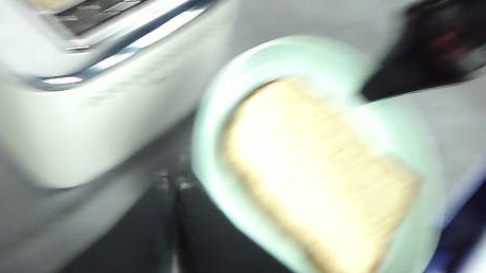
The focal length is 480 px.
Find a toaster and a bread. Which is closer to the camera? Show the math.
Toaster: at (85, 80), depth ≈ 35.9 cm
Bread: at (337, 195), depth ≈ 31.3 cm
Compare the depths: 31.3 < 35.9
Answer: bread
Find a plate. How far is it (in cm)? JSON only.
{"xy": [391, 123], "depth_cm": 35.4}
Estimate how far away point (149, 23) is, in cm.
39.3
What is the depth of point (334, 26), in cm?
70.3
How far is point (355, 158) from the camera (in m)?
0.343
